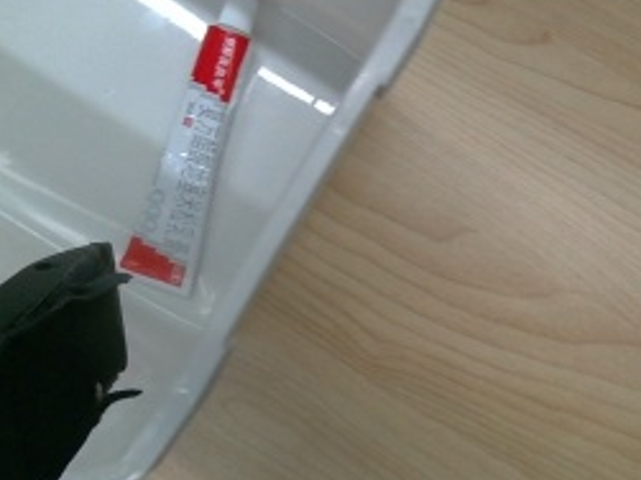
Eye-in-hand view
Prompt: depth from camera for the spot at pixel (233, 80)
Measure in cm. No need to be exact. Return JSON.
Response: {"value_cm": 25}

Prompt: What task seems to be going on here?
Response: Picking up or placing a tube in a bin

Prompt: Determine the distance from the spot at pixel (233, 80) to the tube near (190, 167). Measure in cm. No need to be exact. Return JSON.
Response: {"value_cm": 4}

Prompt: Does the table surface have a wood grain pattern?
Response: Yes, the surface shows a light wood grain pattern.

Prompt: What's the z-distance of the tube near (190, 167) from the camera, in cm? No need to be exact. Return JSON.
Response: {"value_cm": 25}

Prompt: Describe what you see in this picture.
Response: A red and white tube lies in a white plastic bin on a light wood-grain surface, with a dark gripper at the lower left.

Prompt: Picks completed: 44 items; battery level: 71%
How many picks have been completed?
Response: 44 items have been picked so far.

